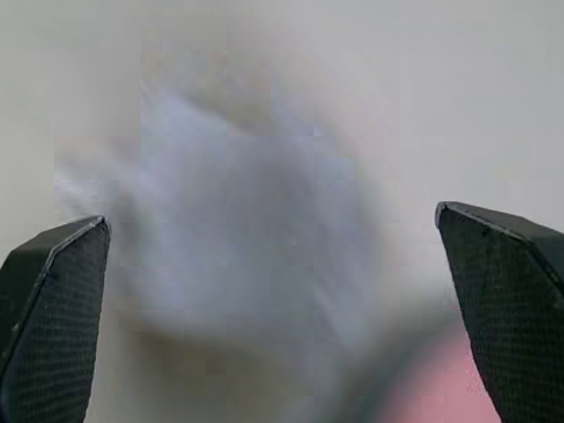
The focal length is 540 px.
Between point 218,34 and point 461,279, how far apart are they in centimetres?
13.5

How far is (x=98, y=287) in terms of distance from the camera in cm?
9.2

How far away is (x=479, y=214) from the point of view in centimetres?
9.4

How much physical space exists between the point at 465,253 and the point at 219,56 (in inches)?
4.96

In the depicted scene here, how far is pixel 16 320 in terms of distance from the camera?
0.06 meters

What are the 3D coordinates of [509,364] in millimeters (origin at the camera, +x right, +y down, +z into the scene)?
(33, 23, 82)

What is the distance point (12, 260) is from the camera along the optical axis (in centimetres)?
6.9

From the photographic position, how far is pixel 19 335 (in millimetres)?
59

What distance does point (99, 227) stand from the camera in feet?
0.31

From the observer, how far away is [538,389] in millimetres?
75

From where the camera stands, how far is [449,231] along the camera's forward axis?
0.339 ft

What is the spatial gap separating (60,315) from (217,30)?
0.15 m

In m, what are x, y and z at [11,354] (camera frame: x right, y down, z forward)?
(-0.031, 0.017, 0.057)

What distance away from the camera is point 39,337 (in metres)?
0.06

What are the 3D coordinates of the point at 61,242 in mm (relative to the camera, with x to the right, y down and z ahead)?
(-33, 5, 75)
